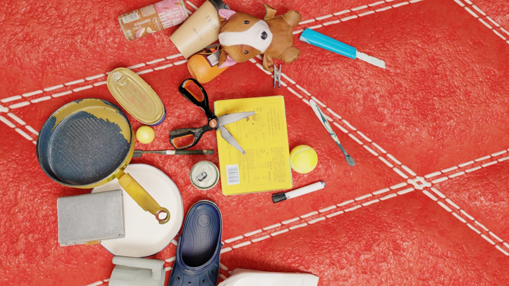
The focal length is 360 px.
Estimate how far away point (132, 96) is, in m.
0.788
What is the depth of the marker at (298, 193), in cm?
85.5
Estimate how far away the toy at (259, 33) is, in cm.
78.5
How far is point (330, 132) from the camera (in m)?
0.862
